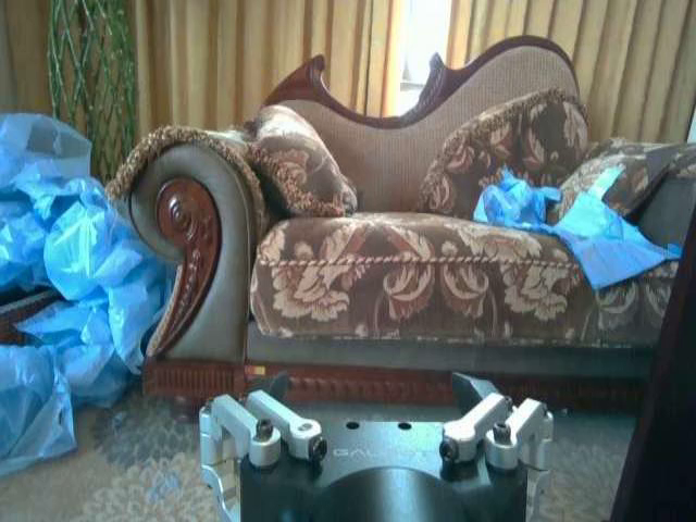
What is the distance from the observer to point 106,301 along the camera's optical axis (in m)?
1.039

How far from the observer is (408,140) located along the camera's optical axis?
5.609 ft

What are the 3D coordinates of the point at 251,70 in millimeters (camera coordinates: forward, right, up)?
(2008, -578, 831)

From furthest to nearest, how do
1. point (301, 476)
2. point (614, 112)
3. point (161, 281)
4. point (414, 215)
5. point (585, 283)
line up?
point (614, 112) > point (414, 215) > point (161, 281) > point (585, 283) > point (301, 476)

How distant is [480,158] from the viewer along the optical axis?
1.500 metres

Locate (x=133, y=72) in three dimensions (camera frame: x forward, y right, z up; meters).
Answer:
(1.792, -1.124, 0.737)

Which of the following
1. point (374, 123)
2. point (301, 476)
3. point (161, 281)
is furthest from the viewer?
point (374, 123)

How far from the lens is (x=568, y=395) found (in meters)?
1.107

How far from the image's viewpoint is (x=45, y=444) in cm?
85.6

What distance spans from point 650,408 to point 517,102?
1.171 m

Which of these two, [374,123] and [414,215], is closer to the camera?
[414,215]

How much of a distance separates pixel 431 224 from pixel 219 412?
0.913 meters

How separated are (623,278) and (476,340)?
0.438 metres

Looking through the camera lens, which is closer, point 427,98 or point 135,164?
point 135,164

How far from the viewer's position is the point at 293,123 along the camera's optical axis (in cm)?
120.3

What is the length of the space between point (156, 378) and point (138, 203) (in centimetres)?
35.1

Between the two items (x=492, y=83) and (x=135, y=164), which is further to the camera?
(x=492, y=83)

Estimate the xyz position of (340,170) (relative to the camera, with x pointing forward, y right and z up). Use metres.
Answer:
(1.626, -0.056, 0.326)

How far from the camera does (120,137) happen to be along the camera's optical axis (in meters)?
1.797

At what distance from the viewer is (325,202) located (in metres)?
1.012

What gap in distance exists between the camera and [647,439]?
27.69 inches

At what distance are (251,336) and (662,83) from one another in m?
3.183

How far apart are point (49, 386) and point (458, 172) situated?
4.791 feet
